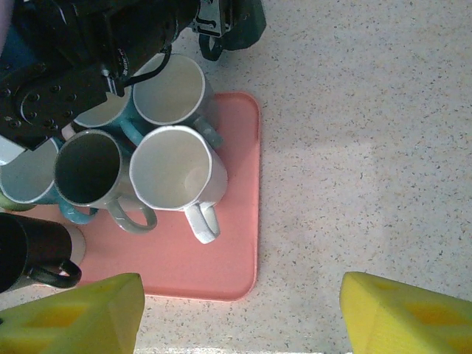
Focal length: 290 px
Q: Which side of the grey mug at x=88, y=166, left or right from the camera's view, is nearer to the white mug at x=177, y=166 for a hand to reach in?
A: Right.
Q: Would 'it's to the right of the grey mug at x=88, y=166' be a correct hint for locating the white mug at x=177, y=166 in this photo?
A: Yes.
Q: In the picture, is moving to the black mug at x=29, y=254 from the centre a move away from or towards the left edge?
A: Towards.
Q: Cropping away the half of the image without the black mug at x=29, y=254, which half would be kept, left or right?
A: Left.
